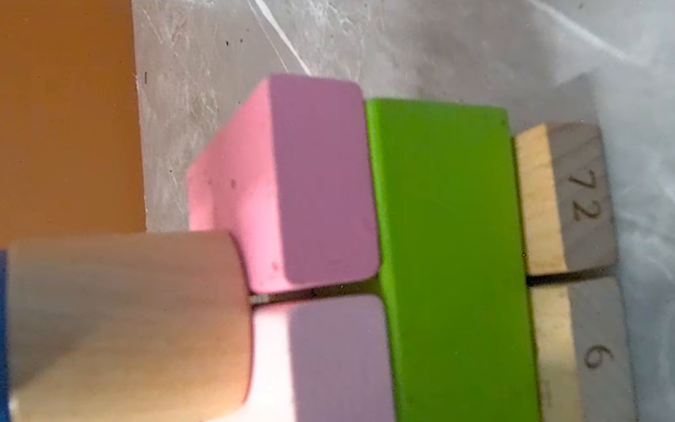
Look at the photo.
Input: Camera distance of the point at (x=441, y=11)?
A: 6 centimetres
B: 9 centimetres
C: 14 centimetres
D: 4 centimetres
Output: C
Input: depth of the point at (x=579, y=88)
A: 10 centimetres
B: 6 centimetres
Output: A
Input: What is the distance between the point at (x=649, y=5) and the point at (x=278, y=166), measured point to point?
A: 15 centimetres
B: 7 centimetres
C: 32 centimetres
Output: B
Input: Range to the point at (x=649, y=5)?
A: 9 centimetres
B: 5 centimetres
Output: A
Input: How distant is the point at (x=579, y=88) from the point at (x=441, y=11)?
A: 3 centimetres
B: 5 centimetres
C: 1 centimetre
D: 2 centimetres
Output: B
Input: Depth estimate for the point at (x=212, y=127), please.
A: 15 centimetres
B: 59 centimetres
C: 24 centimetres
D: 38 centimetres
Output: D
